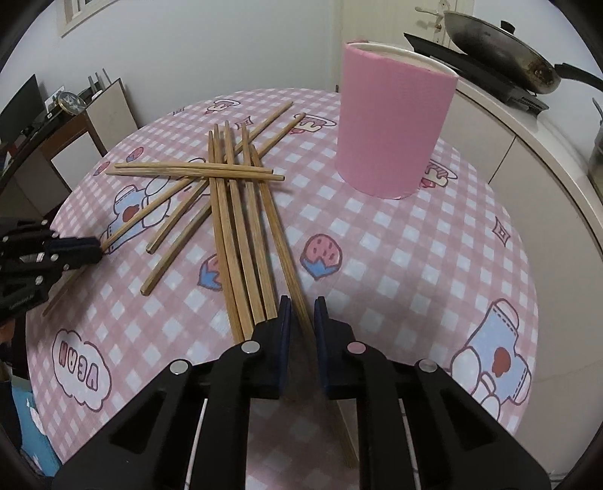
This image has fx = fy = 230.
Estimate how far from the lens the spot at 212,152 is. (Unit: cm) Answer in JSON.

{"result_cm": 19.9}

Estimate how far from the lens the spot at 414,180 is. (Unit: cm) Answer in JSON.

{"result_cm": 16.3}

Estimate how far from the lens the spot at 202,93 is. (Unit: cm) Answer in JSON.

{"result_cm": 116.3}

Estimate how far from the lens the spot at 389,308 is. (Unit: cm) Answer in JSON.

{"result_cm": 12.9}

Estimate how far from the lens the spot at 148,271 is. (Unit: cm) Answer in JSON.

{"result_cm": 14.4}

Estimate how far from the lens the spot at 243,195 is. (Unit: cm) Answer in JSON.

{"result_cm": 17.8}

